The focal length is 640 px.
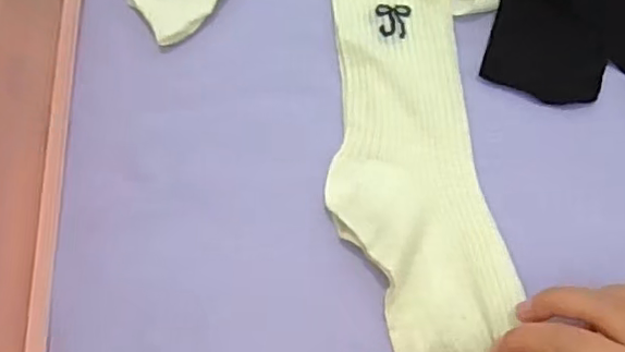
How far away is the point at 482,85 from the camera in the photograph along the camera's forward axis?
0.356m

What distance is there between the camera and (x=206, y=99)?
1.252 feet

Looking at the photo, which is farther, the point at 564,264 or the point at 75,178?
the point at 75,178

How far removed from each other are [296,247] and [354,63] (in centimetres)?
11.2

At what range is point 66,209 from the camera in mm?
365

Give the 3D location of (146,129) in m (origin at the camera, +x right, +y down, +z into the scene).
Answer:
(-0.087, -0.025, 0.375)

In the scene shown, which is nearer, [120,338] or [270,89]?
[120,338]

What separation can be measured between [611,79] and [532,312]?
0.480ft

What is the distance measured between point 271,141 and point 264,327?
10.2 centimetres

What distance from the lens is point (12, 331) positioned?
0.338 m

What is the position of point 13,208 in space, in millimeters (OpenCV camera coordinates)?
(-141, 17, 344)

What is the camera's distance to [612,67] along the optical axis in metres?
0.343

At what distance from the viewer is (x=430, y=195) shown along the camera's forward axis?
33.7cm

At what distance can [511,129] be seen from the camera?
345 millimetres

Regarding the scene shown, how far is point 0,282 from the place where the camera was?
12.92 inches

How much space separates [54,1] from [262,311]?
22.0 cm

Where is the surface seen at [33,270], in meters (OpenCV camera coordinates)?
(-0.139, 0.049, 0.359)

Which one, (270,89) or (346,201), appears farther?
(270,89)

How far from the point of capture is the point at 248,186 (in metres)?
0.365

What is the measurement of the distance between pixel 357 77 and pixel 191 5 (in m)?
0.103

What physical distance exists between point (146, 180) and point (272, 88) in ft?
0.280
